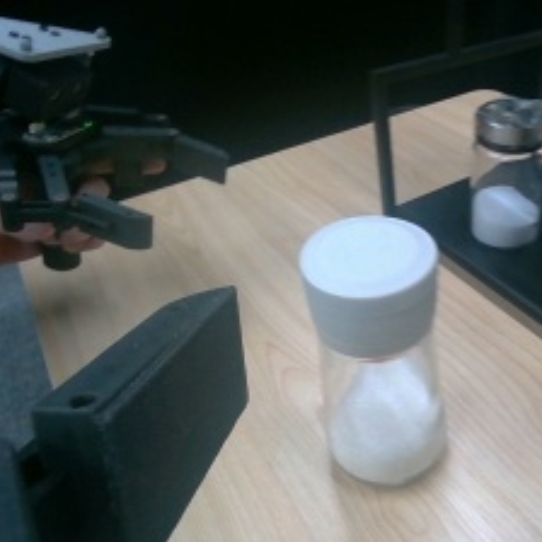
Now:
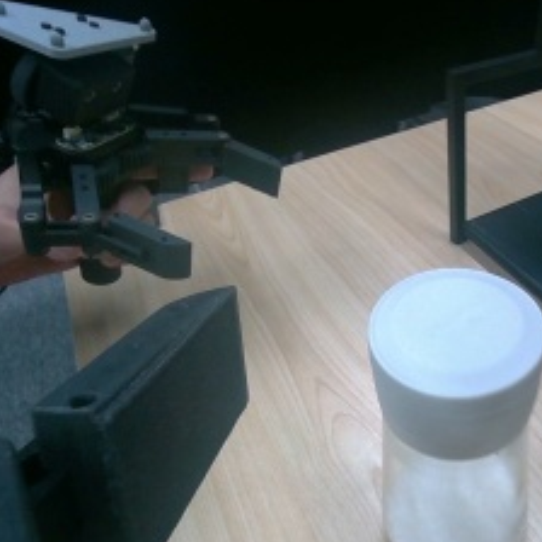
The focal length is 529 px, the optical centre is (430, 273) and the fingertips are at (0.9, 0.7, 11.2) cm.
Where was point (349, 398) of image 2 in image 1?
[296, 355]
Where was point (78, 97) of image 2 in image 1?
[44, 96]
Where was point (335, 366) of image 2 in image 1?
[283, 331]
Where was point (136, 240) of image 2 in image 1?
[103, 215]
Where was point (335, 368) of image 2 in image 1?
[283, 333]
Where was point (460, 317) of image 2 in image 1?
[370, 246]
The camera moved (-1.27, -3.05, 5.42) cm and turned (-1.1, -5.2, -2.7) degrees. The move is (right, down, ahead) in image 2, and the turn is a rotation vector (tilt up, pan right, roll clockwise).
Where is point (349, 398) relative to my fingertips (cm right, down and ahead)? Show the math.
Match in image 1: (296, 355)
Lens distortion: small
Corrected for the turn = (296, 355) rotated by (1.1, 5.2, 2.7) degrees = (343, 338)
Parallax in y = 338 − 398 = -60 px
Pixels from centre = 338 − 273 = 65 px
Depth = (focal length × move down − pixels from centre × move ahead) / parallax = (529 × (-3.05) − 65 × 5.42) / (-60) = (-1613.45 − 352.3) / (-60) = -1965.75 / (-60) = 32.8 cm
Right of the camera = (x − centre x) × depth / focal length = (349 − 430) × 32.8 / 529 = -5.0 cm
Down from the camera = (y − centre y) × depth / focal length = (398 − 273) × 32.8 / 529 = 7.8 cm
From the fingertips = (right, down, depth) − fingertips = (-5.0, 7.8, 32.8) − (0.9, 0.7, 11.2) = (-5.9, 7.1, 21.6) cm
Between the fingers? no
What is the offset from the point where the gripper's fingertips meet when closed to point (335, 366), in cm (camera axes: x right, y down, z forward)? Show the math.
Match in image 1: (283, 331)
Lens distortion: small
Corrected for the turn = (283, 331) rotated by (1.1, 5.2, 2.7) degrees = (332, 314)
Parallax in y = 314 − 366 = -52 px
Pixels from centre = 314 − 273 = 41 px
Depth = (focal length × move down − pixels from centre × move ahead) / parallax = (529 × (-3.05) − 41 × 5.42) / (-52) = (-1613.45 − 222.22) / (-52) = -1835.67 / (-52) = 35.3 cm
Right of the camera = (x − centre x) × depth / focal length = (335 − 430) × 35.3 / 529 = -6.3 cm
Down from the camera = (y − centre y) × depth / focal length = (366 − 273) × 35.3 / 529 = 6.2 cm
From the fingertips = (right, down, depth) − fingertips = (-6.3, 6.2, 35.3) − (0.9, 0.7, 11.2) = (-7.2, 5.5, 24.1) cm
Between the fingers? no
